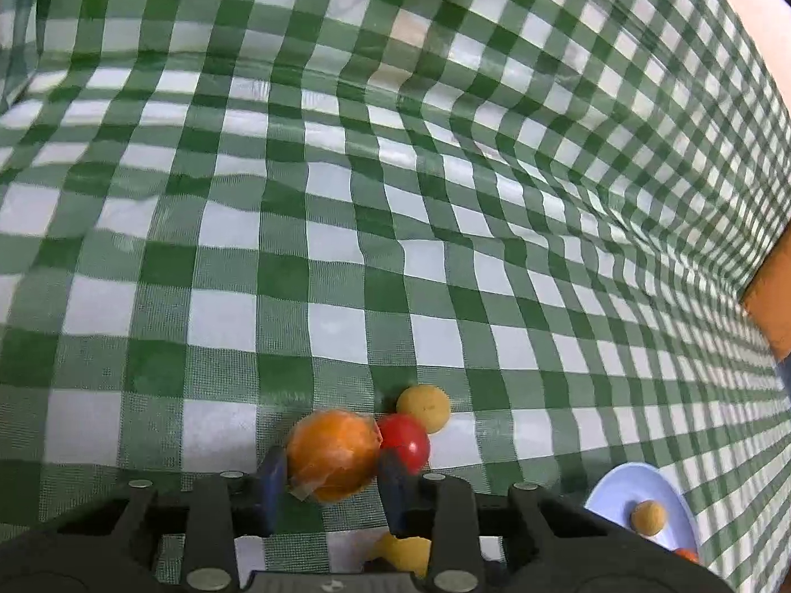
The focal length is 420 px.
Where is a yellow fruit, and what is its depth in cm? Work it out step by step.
Pixel: (424, 409)
Edges: (403, 390), (448, 420)
Apparent size = √((448 − 403)² + (420 − 390)²) = 54 px
True size ≈ 2.8 cm
Distance = focal length × true size ÷ apparent size = 420 × 2.8 ÷ 54 = 21.8 cm
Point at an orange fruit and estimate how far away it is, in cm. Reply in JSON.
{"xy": [333, 456], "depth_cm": 15.0}
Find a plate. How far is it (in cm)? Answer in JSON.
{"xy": [624, 490], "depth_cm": 23.0}
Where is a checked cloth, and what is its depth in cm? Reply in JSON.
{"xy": [290, 233], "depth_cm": 23.6}
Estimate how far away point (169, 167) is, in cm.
22.6
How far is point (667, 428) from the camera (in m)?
0.304
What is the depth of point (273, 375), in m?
0.196
